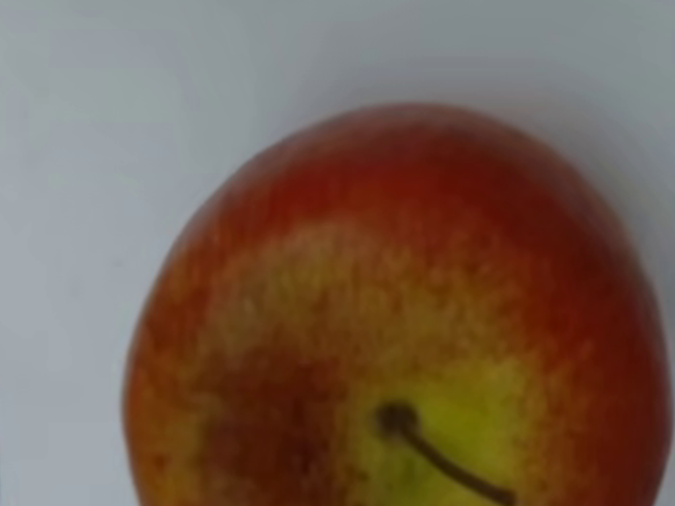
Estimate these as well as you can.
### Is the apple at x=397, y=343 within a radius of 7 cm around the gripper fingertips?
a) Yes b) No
a) Yes

